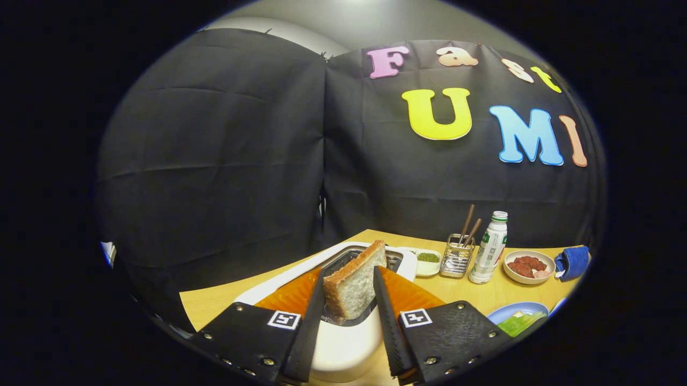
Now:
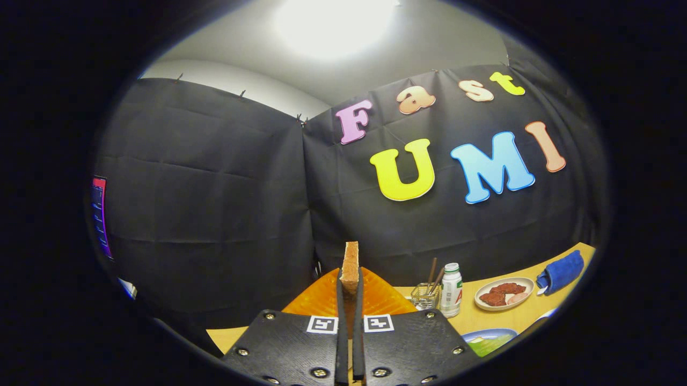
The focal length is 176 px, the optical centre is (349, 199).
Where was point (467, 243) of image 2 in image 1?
[494, 202]
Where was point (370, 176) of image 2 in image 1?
[400, 110]
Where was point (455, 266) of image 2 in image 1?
[504, 214]
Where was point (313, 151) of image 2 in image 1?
[336, 82]
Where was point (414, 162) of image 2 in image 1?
[451, 106]
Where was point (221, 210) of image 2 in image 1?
[223, 131]
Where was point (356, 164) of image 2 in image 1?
[385, 97]
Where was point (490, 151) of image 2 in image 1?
[527, 120]
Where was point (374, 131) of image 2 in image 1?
[409, 72]
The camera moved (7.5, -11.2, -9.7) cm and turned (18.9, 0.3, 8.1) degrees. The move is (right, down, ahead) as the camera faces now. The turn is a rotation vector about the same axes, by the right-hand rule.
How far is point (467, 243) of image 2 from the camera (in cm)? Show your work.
Same point in image 1: (494, 202)
Lens distortion: too large to triangulate
Depth ≈ 60.9 cm
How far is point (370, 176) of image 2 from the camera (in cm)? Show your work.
Same point in image 1: (400, 110)
Lens distortion: too large to triangulate
Depth ≈ 93.9 cm
